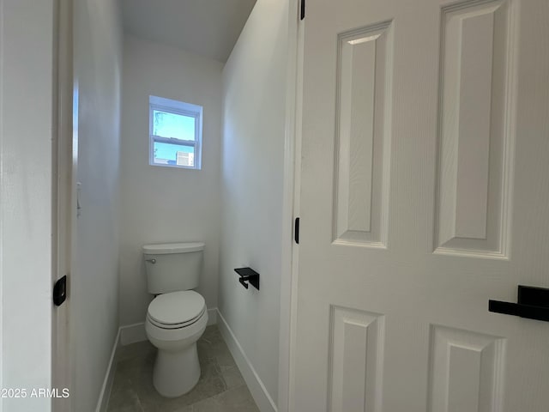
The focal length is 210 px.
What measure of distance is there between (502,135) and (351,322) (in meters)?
0.62

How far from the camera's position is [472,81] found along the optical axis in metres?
0.51

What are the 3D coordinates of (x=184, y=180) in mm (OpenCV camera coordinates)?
(-825, -233, 1943)

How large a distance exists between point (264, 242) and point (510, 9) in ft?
3.78

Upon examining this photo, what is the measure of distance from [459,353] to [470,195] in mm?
398

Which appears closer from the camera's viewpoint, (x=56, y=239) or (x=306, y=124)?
(x=56, y=239)

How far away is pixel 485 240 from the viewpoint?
20.1 inches

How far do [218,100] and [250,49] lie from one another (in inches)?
28.4

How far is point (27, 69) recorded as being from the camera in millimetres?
463

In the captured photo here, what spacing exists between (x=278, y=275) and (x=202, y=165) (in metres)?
1.39

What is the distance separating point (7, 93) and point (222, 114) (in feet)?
5.53

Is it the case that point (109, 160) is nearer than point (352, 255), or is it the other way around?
point (352, 255)

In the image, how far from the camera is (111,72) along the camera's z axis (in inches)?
50.6

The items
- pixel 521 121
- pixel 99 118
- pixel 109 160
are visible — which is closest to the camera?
pixel 521 121

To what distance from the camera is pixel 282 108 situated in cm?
105

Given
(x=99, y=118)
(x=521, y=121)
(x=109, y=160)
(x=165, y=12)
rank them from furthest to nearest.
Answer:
1. (x=165, y=12)
2. (x=109, y=160)
3. (x=99, y=118)
4. (x=521, y=121)

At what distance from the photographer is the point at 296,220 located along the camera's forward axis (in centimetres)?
77

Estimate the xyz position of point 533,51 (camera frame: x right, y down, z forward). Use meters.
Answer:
(0.57, -0.34, 0.46)

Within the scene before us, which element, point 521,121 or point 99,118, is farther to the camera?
point 99,118

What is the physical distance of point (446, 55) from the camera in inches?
21.0

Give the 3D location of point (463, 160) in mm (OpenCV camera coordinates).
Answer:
(470, -112, 525)

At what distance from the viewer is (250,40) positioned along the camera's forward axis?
4.75ft

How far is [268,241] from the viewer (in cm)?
117
